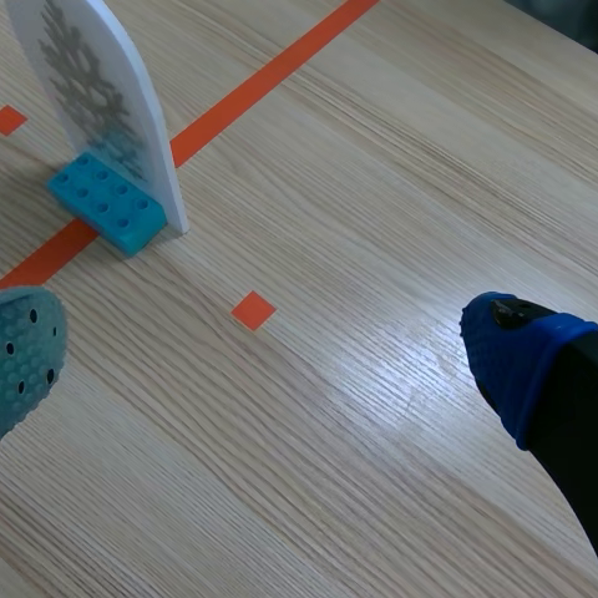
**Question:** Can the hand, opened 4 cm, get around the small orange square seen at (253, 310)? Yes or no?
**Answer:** yes

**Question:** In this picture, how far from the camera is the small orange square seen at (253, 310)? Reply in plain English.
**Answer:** The small orange square seen at (253, 310) lies at roughly 29.8 cm from the camera.

